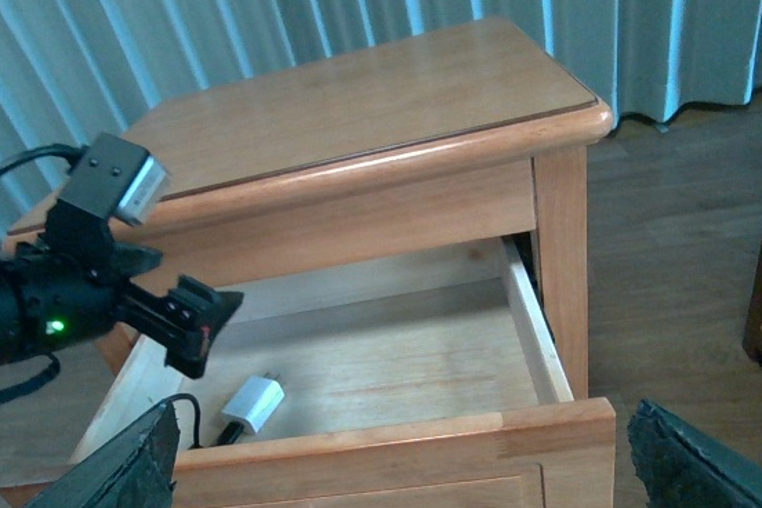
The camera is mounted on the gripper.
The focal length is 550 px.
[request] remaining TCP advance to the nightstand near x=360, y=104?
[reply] 43.6 centimeters
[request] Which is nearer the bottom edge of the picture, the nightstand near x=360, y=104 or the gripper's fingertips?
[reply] the gripper's fingertips
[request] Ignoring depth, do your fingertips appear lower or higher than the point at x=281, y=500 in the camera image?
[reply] higher
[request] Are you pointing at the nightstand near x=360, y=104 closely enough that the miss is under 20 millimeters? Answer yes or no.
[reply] no
